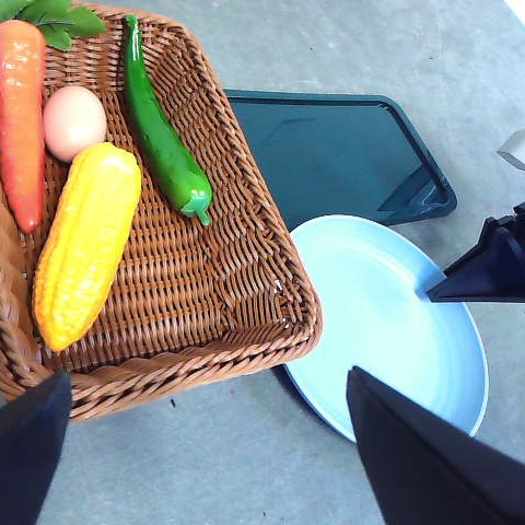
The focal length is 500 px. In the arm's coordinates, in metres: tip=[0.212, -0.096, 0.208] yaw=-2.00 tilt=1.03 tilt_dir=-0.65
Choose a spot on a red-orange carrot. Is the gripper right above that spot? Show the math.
Red-orange carrot: pixel (13, 44)
Spot straight below the gripper: (89, 517)
Error right in the picture: about -0.099 m
Error up in the picture: about 0.255 m
Picture right, in the arm's axes = (cos(yaw), sin(yaw)) = (cos(-2.00), sin(-2.00)) = (-0.416, -0.909)
Picture up, in the arm's axes = (-sin(yaw), cos(yaw)) = (0.909, -0.416)
Move = error right * picture right + error up * picture up = -0.099 * (-0.416, -0.909) + 0.255 * (0.909, -0.416) = (0.273, -0.016) m
Target = tip + move = (0.212, -0.096) + (0.273, -0.016) = (0.485, -0.112) m
Distance to move = sqrt(0.273^2 + (-0.016)^2) = 0.273 m
Lined up (within 0.02 m)? 0.273 >= 0.02, so no
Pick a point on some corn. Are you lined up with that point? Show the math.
Corn: pixel (82, 254)
Spot straight below the gripper: (89, 517)
Error right in the picture: about -0.032 m
Error up in the picture: about 0.121 m
Picture right, in the arm's axes = (cos(yaw), sin(yaw)) = (cos(-2.00), sin(-2.00)) = (-0.416, -0.909)
Picture up, in the arm's axes = (-sin(yaw), cos(yaw)) = (0.909, -0.416)
Move = error right * picture right + error up * picture up = -0.032 * (-0.416, -0.909) + 0.121 * (0.909, -0.416) = (0.123, -0.021) m
Target = tip + move = (0.212, -0.096) + (0.123, -0.021) = (0.335, -0.117) m
Distance to move = sqrt(0.123^2 + (-0.021)^2) = 0.125 m
Lined up (within 0.02 m)? 0.125 >= 0.02, so no
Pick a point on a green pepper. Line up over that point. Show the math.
Green pepper: pixel (178, 175)
Spot straight below the gripper: (89, 517)
Error right in the picture: about 0.024 m
Error up in the picture: about 0.212 m
Picture right, in the arm's axes = (cos(yaw), sin(yaw)) = (cos(-2.00), sin(-2.00)) = (-0.416, -0.909)
Picture up, in the arm's axes = (-sin(yaw), cos(yaw)) = (0.909, -0.416)
Move = error right * picture right + error up * picture up = 0.024 * (-0.416, -0.909) + 0.212 * (0.909, -0.416) = (0.183, -0.110) m
Target = tip + move = (0.212, -0.096) + (0.183, -0.110) = (0.395, -0.206) m
Distance to move = sqrt(0.183^2 + (-0.110)^2) = 0.214 m
Already lined up (within 0.02 m)? 0.214 >= 0.02, so no
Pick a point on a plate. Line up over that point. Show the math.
Plate: pixel (419, 345)
Spot straight below the gripper: (89, 517)
Error right in the picture: about 0.256 m
Error up in the picture: about 0.144 m
Picture right, in the arm's axes = (cos(yaw), sin(yaw)) = (cos(-2.00), sin(-2.00)) = (-0.416, -0.909)
Picture up, in the arm's axes = (-sin(yaw), cos(yaw)) = (0.909, -0.416)
Move = error right * picture right + error up * picture up = 0.256 * (-0.416, -0.909) + 0.144 * (0.909, -0.416) = (0.024, -0.293) m
Target = tip + move = (0.212, -0.096) + (0.024, -0.293) = (0.236, -0.389) m
Distance to move = sqrt(0.024^2 + (-0.293)^2) = 0.294 m
Already lined up (within 0.02 m)? 0.294 >= 0.02, so no
